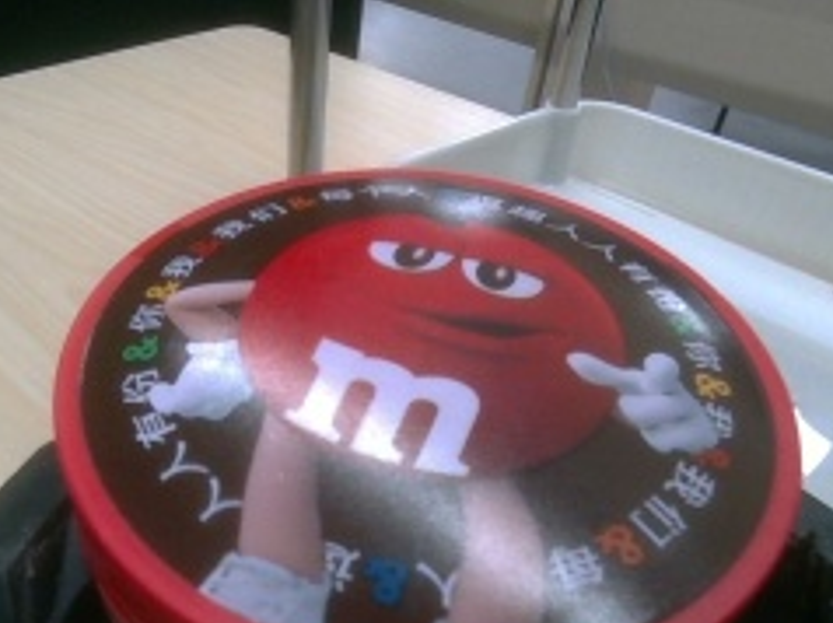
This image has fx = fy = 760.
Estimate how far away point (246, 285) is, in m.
0.078
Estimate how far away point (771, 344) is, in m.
0.291
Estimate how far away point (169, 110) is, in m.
0.533
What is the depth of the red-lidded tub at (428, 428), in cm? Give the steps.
True span ≈ 5.8 cm
Edge pixels: (78, 504), (796, 504)
Span in pixels = 796 - 78 = 718 px
Depth = focal length × true span / span in pixels = 760 × 5.8 / 718 = 6.1 cm
